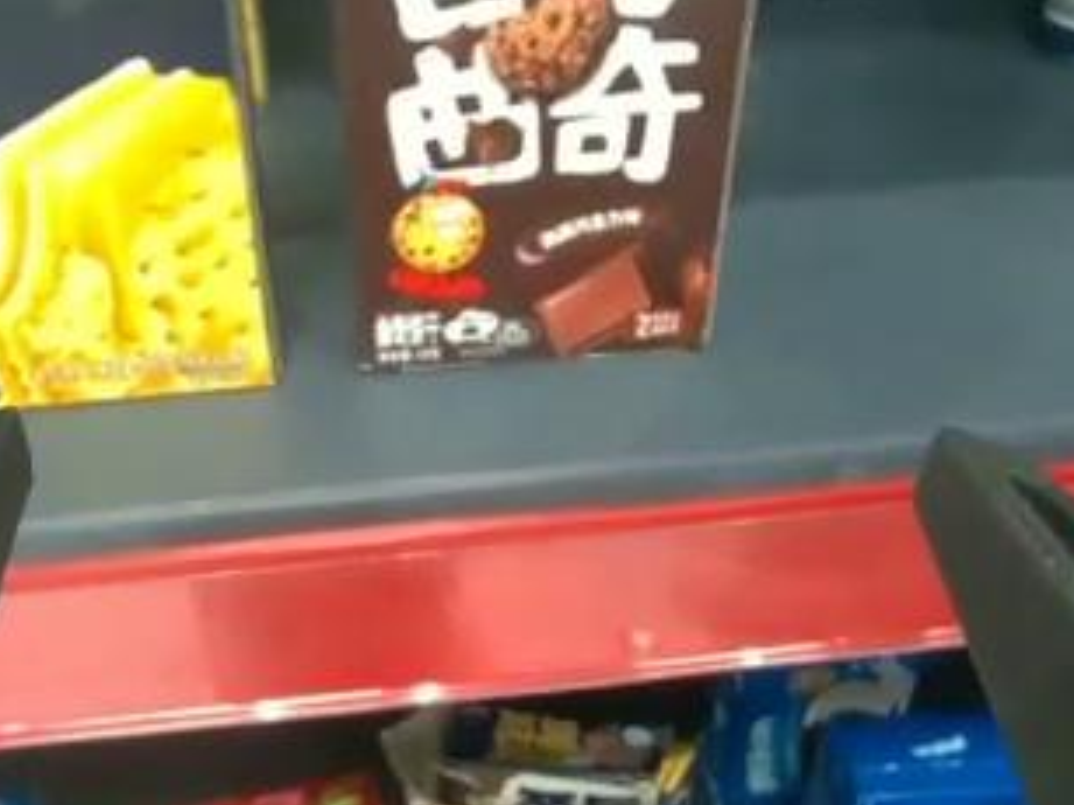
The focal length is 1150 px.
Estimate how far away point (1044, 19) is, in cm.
45.4
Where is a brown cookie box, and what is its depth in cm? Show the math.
Position in the image: (540, 110)
Endpoints: (348, 126), (736, 126)
Apparent size = 736 − 348 = 388 px
Physical size ≈ 8.8 cm
Distance = focal length × physical size ÷ apparent size = 1150 × 8.8 ÷ 388 = 26.1 cm
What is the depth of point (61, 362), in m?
0.281
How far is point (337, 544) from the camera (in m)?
0.248
